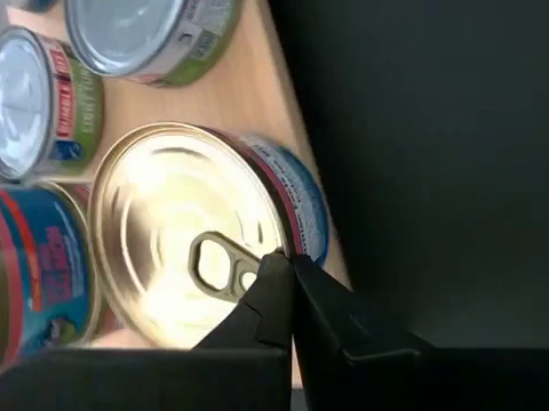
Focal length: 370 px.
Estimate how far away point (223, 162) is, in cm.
11.5
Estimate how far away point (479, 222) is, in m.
0.156
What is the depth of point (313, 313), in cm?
7.7
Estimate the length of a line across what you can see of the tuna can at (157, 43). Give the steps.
True span ≈ 7.3 cm
Edges: (72, 43), (227, 43)
Span in the image = 227 − 72 = 155 px
